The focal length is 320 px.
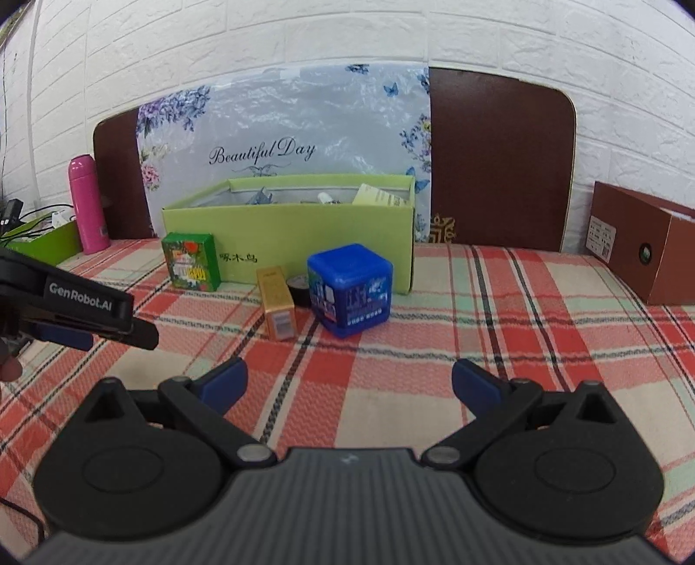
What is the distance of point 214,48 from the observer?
1.255 ft

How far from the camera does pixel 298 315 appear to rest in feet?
0.95

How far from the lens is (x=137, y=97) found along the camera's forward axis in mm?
433

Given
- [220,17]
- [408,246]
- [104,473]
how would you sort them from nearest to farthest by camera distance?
[104,473] < [408,246] < [220,17]

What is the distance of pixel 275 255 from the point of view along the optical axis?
316 millimetres

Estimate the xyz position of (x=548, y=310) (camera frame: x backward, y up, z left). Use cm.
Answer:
(-27.4, -2.9, -19.8)

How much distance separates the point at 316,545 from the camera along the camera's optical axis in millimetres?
35

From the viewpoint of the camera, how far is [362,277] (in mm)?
244

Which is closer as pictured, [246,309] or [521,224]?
[246,309]

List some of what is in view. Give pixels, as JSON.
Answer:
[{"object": "small dark round tin", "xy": [299, 288]}]

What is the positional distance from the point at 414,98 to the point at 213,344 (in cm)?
36.7

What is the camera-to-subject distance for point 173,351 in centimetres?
24.3

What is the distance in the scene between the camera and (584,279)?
1.032 feet

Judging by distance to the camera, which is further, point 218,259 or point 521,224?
point 521,224

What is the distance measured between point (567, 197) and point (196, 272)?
49.2cm

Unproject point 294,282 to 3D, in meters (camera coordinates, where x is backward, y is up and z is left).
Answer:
(-0.305, -0.002, 0.051)

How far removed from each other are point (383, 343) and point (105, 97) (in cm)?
69.7

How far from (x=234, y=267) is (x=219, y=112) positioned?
25.6 cm
